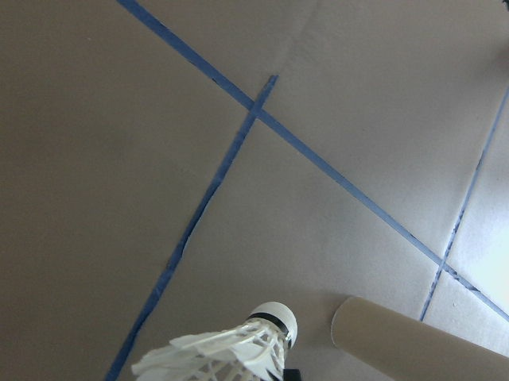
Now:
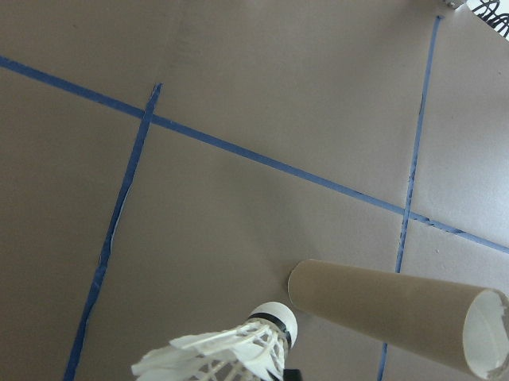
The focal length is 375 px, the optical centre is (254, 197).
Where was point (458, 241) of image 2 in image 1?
[471, 298]
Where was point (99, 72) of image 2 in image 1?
[221, 44]
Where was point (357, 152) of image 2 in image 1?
[421, 195]
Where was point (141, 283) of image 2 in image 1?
[204, 296]
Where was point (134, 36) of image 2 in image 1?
[265, 13]
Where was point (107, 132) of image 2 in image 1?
[212, 116]
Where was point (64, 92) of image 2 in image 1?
[180, 57]
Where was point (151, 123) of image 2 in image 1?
[257, 118]
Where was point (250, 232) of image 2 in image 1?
[314, 259]
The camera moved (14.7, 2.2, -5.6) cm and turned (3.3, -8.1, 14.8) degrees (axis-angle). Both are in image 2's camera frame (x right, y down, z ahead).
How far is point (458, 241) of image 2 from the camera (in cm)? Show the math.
In image 1: (471, 298)
Lens distortion: small
Corrected for the turn = (471, 298) rotated by (-3.3, 8.1, -14.8) degrees = (577, 260)
Disparity in x = 577 - 458 = 119 px
Pixels from centre = 577 - 254 = 323 px
Depth = (focal length * move right - pixels from centre * move ahead) / disparity = (375 * 14.7 - 323 * (-5.6)) / 119 = (5512.5 - (-1808.8)) / 119 = 7321.3 / 119 = 61.5 cm
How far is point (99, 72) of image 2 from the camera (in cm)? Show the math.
In image 1: (221, 44)
Lens distortion: small
Corrected for the turn = (221, 44) rotated by (-3.3, 8.1, -14.8) degrees = (240, 76)
Disparity in x = 240 - 99 = 141 px
Pixels from centre = 240 - 254 = -14 px
Depth = (focal length * move right - pixels from centre * move ahead) / disparity = (375 * 14.7 - (-14) * (-5.6)) / 141 = (5512.5 - 78.4) / 141 = 5434.1 / 141 = 38.5 cm
